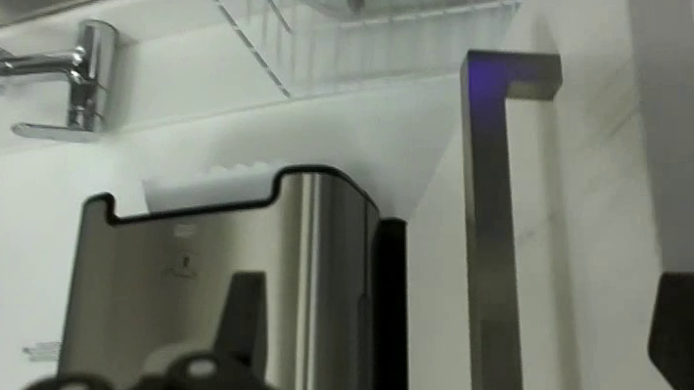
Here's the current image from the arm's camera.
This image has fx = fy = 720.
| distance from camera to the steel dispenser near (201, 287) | 28.3 in. |
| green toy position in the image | Green toy not visible. |
